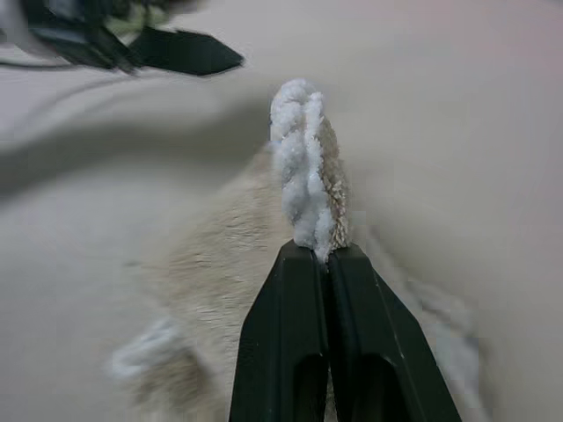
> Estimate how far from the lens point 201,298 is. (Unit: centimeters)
Close to 11.6 centimeters.
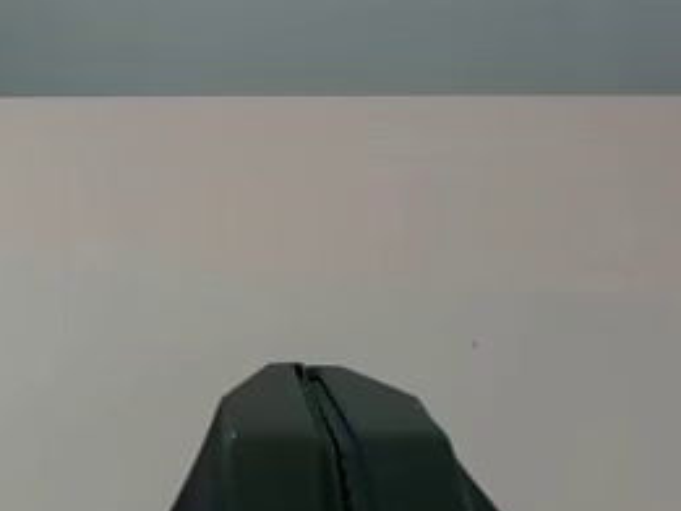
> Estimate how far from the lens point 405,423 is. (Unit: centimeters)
Close to 8.0 centimeters.
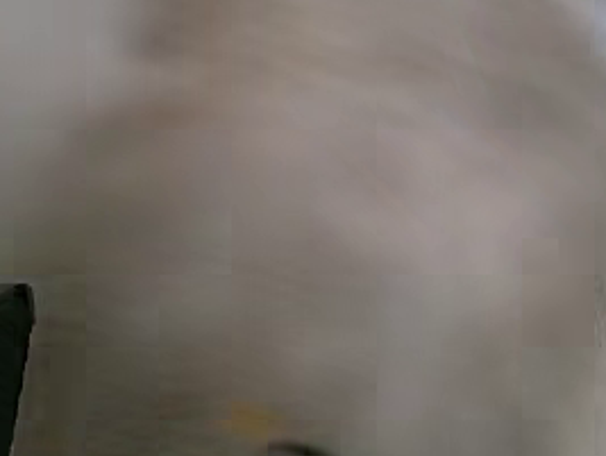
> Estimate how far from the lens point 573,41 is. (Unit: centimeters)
Close to 21.1 centimeters.
